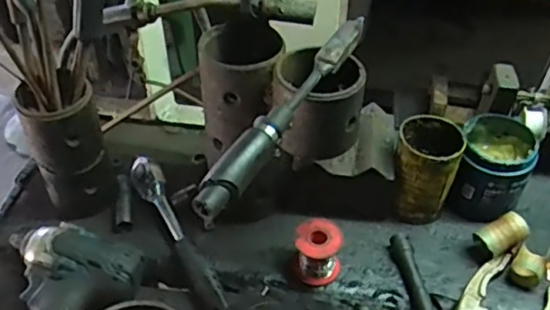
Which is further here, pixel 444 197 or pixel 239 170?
pixel 444 197

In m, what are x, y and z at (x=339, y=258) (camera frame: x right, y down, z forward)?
(0.075, 0.121, 0.681)

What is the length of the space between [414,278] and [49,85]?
0.45m

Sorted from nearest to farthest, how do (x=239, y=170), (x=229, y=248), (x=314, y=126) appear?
(x=239, y=170) < (x=314, y=126) < (x=229, y=248)

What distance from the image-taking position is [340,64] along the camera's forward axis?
0.57m

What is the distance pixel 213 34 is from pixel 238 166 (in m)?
0.22

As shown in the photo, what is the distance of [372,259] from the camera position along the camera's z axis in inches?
26.93

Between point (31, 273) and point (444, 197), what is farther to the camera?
point (444, 197)

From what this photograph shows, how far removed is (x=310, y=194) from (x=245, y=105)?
0.18m

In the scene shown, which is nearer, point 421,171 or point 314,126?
point 314,126

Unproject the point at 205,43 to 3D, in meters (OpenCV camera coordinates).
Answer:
(-0.074, -0.118, 0.616)

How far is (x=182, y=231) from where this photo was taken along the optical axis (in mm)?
703

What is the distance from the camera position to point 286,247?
2.281 ft

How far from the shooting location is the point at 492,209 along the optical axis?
2.312ft

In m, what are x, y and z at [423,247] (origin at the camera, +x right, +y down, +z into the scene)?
(0.178, 0.112, 0.700)

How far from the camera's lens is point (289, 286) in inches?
25.96

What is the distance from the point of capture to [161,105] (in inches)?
33.27

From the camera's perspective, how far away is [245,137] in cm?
47.5

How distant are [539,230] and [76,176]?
565 millimetres

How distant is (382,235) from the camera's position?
2.345ft

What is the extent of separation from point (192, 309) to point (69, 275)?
135 millimetres

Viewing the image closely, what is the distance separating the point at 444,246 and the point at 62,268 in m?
0.44

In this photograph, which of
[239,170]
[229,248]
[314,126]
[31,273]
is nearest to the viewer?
[239,170]
